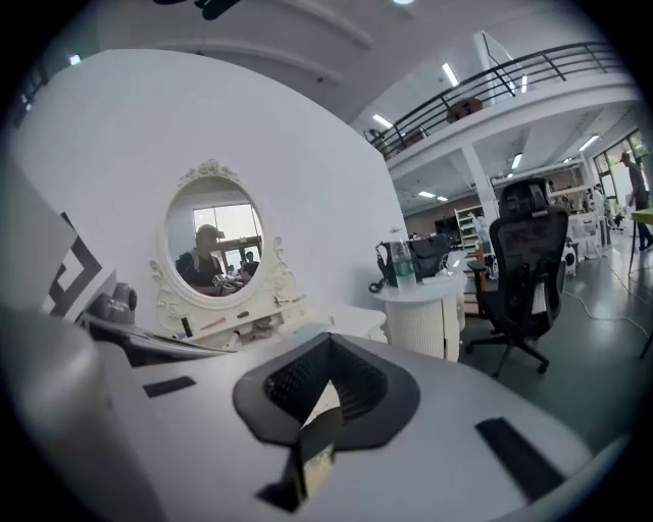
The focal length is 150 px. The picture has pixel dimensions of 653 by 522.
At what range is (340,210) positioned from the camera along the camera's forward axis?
1050 mm

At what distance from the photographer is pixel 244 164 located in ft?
2.243

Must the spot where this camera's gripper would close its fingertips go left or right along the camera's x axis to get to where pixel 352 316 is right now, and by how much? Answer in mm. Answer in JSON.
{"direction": "right", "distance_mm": 94}

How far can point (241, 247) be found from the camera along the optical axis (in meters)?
0.677

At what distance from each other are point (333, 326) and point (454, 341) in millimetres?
698

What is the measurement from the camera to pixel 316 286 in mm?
858

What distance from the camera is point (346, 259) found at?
1021 mm

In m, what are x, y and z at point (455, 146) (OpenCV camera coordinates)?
(2.321, -2.101, 2.013)

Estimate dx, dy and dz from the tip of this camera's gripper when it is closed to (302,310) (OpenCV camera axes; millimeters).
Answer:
(-116, 173, 549)

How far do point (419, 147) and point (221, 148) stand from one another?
345.8 centimetres

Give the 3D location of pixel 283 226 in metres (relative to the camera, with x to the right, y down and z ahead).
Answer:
(-0.248, -0.170, 0.782)

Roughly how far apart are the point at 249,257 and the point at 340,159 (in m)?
1.034

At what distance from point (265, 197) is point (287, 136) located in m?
0.524

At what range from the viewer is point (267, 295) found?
0.688 m

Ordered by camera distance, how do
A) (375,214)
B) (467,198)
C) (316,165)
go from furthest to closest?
(467,198) → (375,214) → (316,165)

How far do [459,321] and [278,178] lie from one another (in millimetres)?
1858

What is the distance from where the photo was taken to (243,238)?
68.6 centimetres

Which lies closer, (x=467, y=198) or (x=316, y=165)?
(x=316, y=165)

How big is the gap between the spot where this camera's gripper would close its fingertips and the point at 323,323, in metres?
0.503

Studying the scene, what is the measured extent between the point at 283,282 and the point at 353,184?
3.143ft

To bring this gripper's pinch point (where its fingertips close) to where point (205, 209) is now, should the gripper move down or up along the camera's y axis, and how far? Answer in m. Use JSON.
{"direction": "up", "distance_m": 0.284}

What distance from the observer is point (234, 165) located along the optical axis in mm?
651

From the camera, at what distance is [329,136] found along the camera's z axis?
3.638 ft

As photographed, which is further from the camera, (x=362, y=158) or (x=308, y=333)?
(x=362, y=158)

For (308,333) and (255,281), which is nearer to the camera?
(308,333)

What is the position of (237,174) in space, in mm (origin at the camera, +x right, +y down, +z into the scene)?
(-462, -419, 645)

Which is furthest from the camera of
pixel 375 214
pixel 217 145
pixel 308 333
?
pixel 375 214
